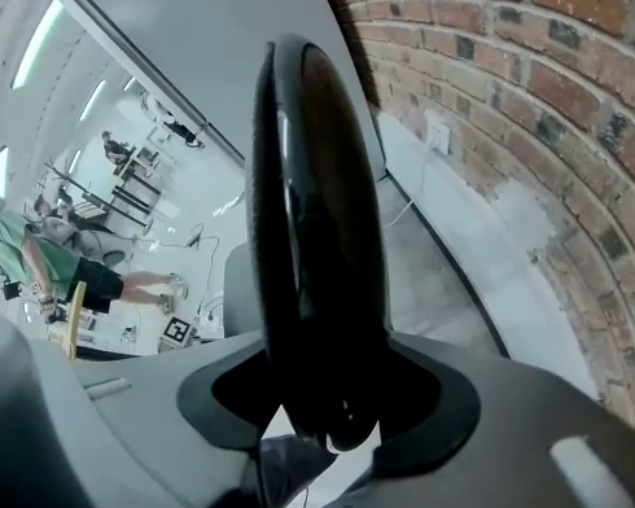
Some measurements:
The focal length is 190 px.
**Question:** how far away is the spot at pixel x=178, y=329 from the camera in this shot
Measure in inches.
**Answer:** Roughly 15.8in from the viewpoint.

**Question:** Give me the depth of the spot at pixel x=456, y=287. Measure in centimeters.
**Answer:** Roughly 61.7cm.

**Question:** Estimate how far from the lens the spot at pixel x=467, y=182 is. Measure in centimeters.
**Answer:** About 39.4cm from the camera.

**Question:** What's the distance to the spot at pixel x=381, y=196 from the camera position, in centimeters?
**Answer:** The camera is 87.4cm from the spot at pixel x=381, y=196.

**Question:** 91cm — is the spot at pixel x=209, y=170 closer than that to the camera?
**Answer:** no

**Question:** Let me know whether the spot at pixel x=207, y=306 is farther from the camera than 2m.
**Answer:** no

